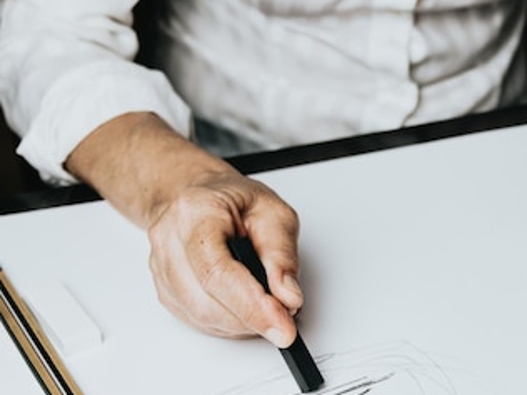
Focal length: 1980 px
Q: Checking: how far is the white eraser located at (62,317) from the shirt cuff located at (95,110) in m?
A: 0.22 meters
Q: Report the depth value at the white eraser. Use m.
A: 1.24 meters
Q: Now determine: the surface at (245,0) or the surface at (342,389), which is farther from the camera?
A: The surface at (245,0)
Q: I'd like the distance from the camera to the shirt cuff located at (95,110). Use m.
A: 1.42 meters
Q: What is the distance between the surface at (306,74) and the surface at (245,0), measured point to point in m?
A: 0.08 meters
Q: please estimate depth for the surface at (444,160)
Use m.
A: 1.41 meters
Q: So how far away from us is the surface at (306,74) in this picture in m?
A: 1.61 meters
